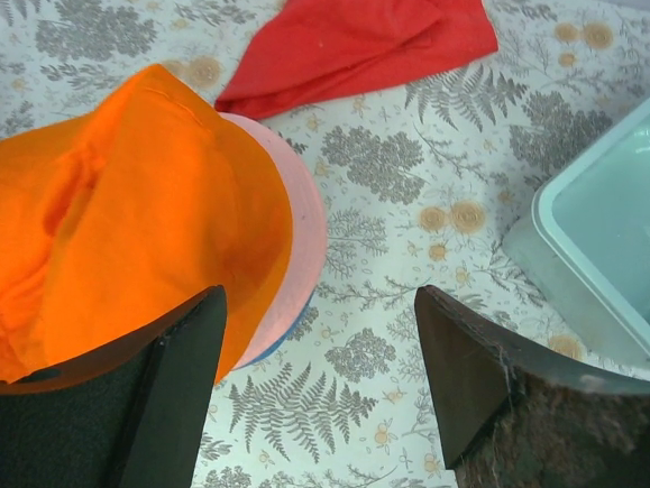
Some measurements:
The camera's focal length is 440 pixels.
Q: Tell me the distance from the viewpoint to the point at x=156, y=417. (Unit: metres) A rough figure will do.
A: I'd estimate 0.09 metres.
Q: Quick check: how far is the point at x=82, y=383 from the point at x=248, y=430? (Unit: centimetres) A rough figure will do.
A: About 43 centimetres, straight-line.
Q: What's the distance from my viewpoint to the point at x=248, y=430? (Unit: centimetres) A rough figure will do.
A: Its depth is about 46 centimetres.
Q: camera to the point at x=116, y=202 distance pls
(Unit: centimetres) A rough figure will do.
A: Somewhere near 20 centimetres.
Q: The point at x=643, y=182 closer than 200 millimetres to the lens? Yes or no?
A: No.
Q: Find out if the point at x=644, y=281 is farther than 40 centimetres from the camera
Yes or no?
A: Yes.
